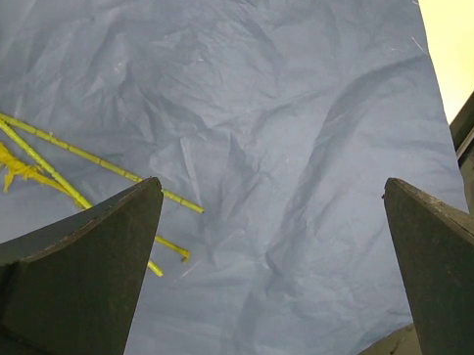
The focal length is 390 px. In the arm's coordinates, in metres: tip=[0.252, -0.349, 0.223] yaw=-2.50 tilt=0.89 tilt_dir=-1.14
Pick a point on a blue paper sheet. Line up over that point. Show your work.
Blue paper sheet: pixel (229, 49)
Going straight down, the gripper lands at: (217, 157)
Gap right in the image ≈ 0.012 m
Gap up in the image ≈ 0.097 m
Image right, in the arm's axes = (cos(yaw), sin(yaw)) = (cos(-2.50), sin(-2.50)) = (-0.801, -0.598)
Image up, in the arm's axes = (-sin(yaw), cos(yaw)) = (0.598, -0.801)
Move = gap right · image right + gap up · image up = 0.012 · (-0.801, -0.598) + 0.097 · (0.598, -0.801) = (0.048, -0.085) m
New position = tip + move = (0.252, -0.349) + (0.048, -0.085) = (0.300, -0.434) m
Distance to move = √(0.048² + (-0.085)²) = 0.098 m
Lined up to begin with (within 0.02 m)? 0.098 ≥ 0.02, so no
